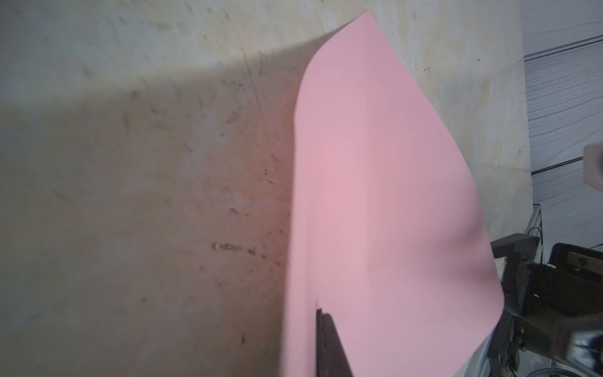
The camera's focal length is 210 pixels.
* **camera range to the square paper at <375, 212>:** 11.8 cm.
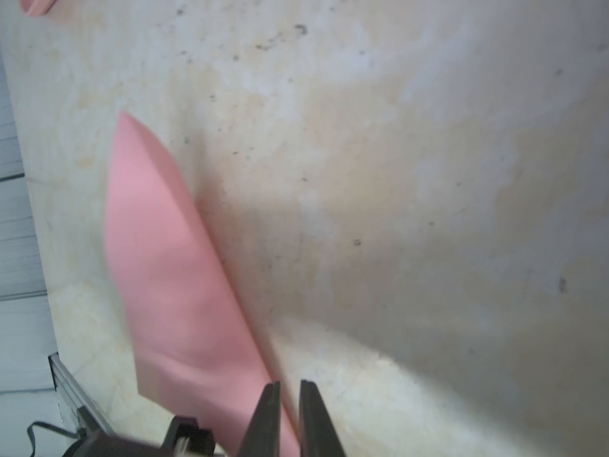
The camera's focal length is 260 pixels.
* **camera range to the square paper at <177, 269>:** 14.4 cm.
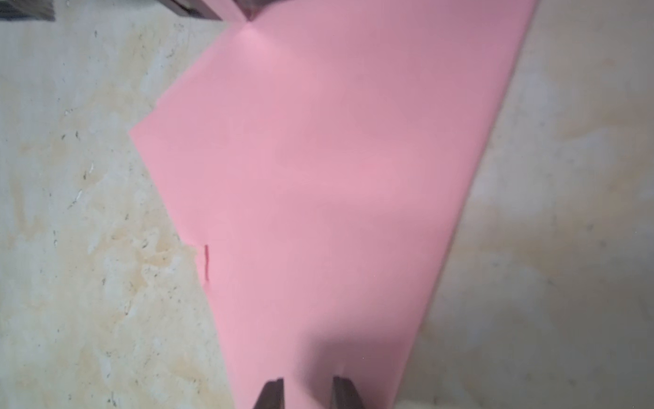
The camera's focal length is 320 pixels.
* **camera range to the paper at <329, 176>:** 9.6 cm.
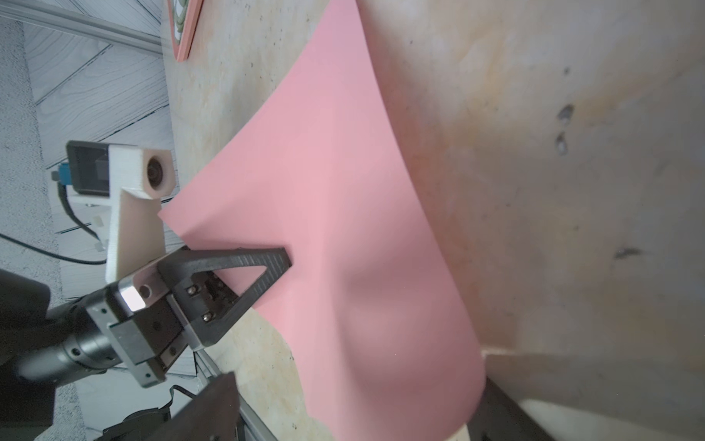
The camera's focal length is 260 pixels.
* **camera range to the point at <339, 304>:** 14.1 cm.
